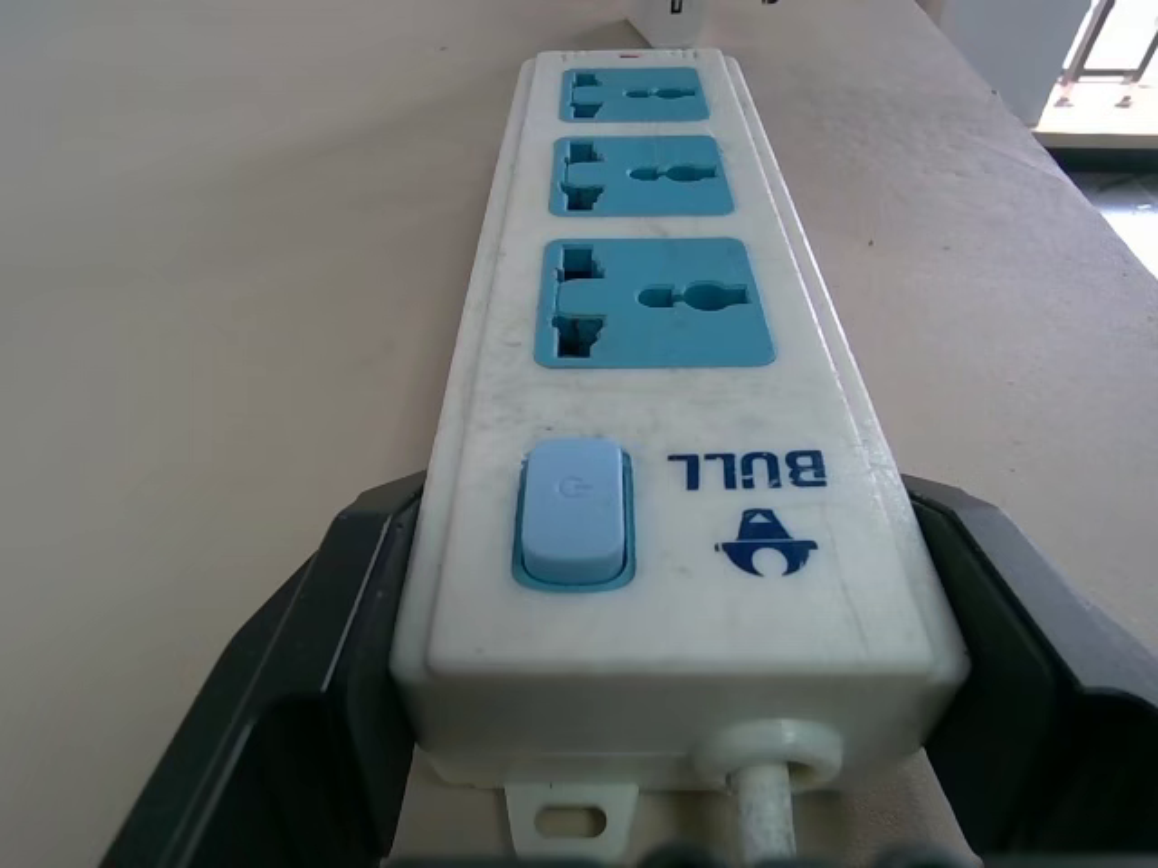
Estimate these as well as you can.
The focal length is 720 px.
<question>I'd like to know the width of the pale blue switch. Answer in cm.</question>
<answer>Maybe 1.1 cm.</answer>
